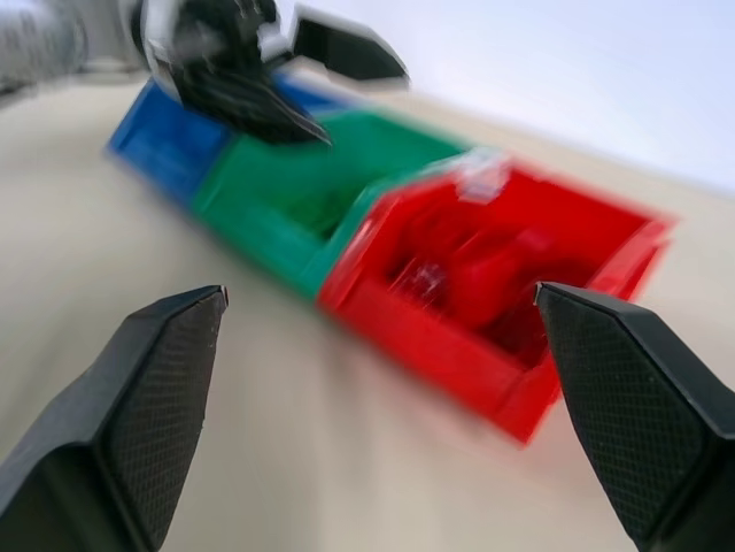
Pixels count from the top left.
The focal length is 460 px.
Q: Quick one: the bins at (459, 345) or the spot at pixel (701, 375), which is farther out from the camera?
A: The bins at (459, 345).
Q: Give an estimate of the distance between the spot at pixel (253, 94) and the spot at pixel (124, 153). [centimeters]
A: About 20.4 cm.
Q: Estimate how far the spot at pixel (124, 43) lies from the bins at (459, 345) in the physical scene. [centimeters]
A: About 24.4 cm.
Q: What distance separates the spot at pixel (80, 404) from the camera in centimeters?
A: About 5.9 cm.
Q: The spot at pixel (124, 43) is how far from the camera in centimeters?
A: About 25.3 cm.
